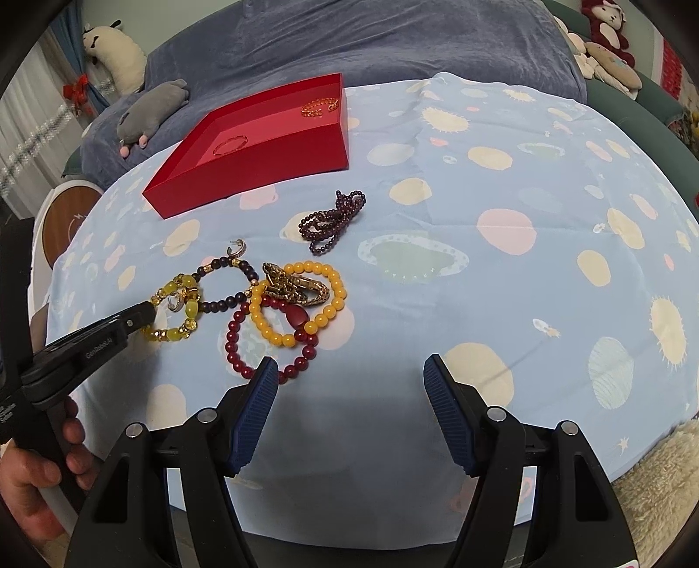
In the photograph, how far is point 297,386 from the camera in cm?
14.6

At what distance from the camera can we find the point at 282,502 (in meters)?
0.112

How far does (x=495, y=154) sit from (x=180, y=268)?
0.332 meters

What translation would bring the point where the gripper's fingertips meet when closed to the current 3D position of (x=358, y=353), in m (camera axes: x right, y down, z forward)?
(0.003, -0.003, 0.021)

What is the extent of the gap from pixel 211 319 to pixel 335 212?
0.400ft

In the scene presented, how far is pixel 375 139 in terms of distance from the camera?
0.877 feet

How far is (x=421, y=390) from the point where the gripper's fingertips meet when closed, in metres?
0.039

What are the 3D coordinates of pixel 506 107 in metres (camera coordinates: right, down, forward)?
(0.236, -0.283, 0.288)

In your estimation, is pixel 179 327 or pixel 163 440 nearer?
pixel 163 440

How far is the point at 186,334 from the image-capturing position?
0.579ft

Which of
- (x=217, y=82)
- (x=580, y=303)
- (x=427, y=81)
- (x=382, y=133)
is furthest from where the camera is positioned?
(x=217, y=82)

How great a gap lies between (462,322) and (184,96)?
5.075 feet

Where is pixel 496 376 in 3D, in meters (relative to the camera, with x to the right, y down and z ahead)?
(0.078, 0.044, 0.127)

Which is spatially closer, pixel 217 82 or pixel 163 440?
pixel 163 440

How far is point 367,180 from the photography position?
22.7cm

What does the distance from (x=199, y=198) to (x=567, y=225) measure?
14.23 inches

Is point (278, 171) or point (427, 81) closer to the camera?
point (278, 171)

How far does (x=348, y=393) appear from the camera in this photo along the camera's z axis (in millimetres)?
139

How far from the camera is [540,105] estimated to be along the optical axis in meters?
0.292

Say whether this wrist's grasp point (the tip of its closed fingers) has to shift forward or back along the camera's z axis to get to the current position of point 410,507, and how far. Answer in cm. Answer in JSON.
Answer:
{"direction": "back", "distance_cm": 2.8}

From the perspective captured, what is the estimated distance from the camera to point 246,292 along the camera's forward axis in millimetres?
182

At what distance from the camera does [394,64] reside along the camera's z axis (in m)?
0.646

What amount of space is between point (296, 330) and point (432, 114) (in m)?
0.303

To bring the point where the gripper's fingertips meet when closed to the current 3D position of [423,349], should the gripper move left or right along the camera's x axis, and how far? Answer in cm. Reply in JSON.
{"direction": "right", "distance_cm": 3.9}

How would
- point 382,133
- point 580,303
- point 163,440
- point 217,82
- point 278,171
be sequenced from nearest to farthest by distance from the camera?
point 163,440 < point 580,303 < point 278,171 < point 382,133 < point 217,82

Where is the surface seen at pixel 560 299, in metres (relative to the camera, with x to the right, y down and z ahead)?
(0.137, 0.003, 0.139)

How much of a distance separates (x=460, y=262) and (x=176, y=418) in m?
0.221
